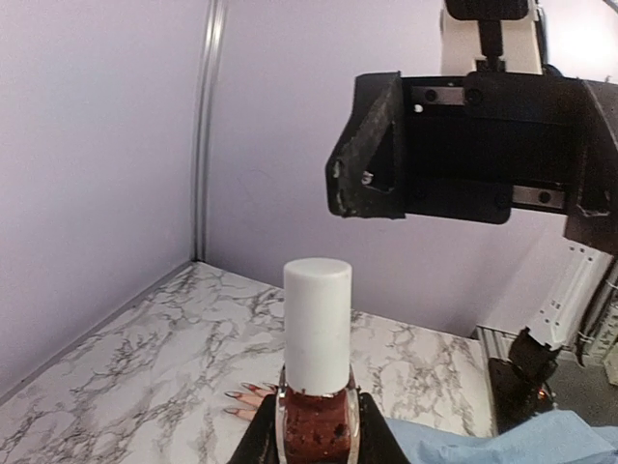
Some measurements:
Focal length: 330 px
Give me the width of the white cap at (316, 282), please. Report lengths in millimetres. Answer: 15 millimetres
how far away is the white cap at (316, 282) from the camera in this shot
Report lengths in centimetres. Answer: 7 centimetres
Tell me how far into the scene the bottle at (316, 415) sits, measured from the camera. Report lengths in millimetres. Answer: 69 millimetres
